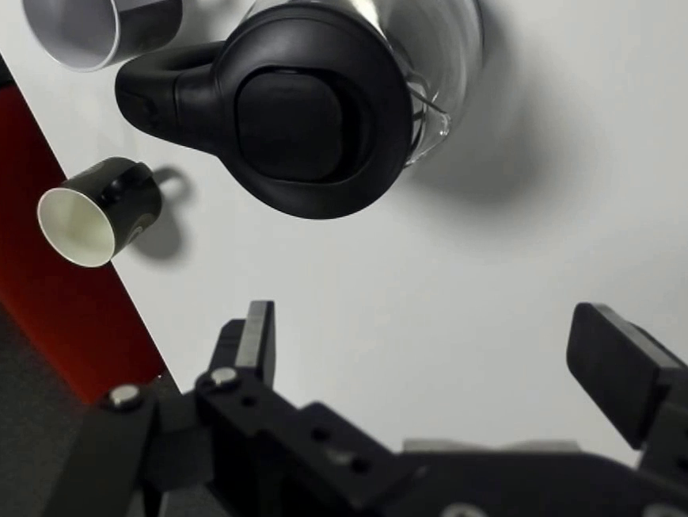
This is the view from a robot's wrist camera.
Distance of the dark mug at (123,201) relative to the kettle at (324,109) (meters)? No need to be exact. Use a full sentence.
The 3D distance between the kettle at (324,109) and the dark mug at (123,201) comes to 0.34m.

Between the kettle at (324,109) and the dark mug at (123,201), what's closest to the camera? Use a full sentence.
For the kettle at (324,109) versus the dark mug at (123,201), closer to the camera is the kettle.

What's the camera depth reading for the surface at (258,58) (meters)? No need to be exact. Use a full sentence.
Looking through the camera, the surface at (258,58) is about 0.26m away.

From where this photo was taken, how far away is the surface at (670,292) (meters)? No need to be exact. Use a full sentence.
The camera's distance to the surface at (670,292) comes out to 0.50m.

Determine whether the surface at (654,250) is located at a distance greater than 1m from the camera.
No

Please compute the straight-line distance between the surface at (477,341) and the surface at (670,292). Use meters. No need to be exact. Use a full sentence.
Taking depth into account, the surface at (477,341) and the surface at (670,292) are 0.18m apart.

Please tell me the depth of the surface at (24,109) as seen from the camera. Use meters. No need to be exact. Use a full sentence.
The camera's distance to the surface at (24,109) comes out to 0.68m.

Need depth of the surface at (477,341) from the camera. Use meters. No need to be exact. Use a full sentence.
From where the picture was taken, the surface at (477,341) is about 0.57m away.

